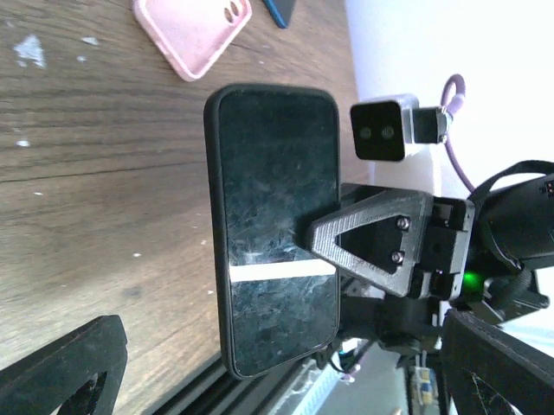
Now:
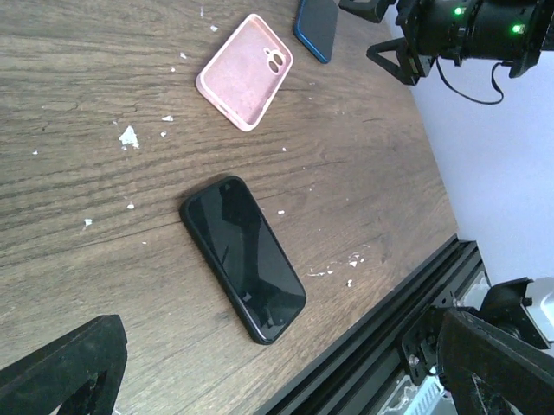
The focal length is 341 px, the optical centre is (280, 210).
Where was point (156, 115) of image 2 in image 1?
[73, 31]
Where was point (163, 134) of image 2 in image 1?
[81, 59]
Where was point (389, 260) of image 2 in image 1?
hidden
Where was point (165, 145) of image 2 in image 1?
[83, 74]
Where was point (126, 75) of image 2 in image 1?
out of view
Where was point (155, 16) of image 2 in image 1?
out of view
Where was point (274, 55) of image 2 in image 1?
[231, 3]
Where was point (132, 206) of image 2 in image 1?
[25, 143]
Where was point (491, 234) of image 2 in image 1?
hidden
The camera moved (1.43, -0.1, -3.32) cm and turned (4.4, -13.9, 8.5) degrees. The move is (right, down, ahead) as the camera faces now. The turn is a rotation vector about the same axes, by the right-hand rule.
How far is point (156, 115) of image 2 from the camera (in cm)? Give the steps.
In image 1: (73, 31)
Lens distortion: small
Corrected for the turn = (73, 31) rotated by (-4.4, 13.9, -8.5) degrees = (159, 102)
Disparity in y = 102 − 115 = -13 px
Pixels from centre = 102 − 210 = -108 px
Depth = (focal length × move down − pixels from centre × move ahead) / disparity = (341 × (-0.1) − (-108) × (-3.32)) / (-13) = (-34.1 − 358.56) / (-13) = -392.66 / (-13) = 30.2 cm
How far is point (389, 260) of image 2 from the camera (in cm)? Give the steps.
In image 1: hidden, so can't triangulate
Estimated depth ≈ 49.4 cm
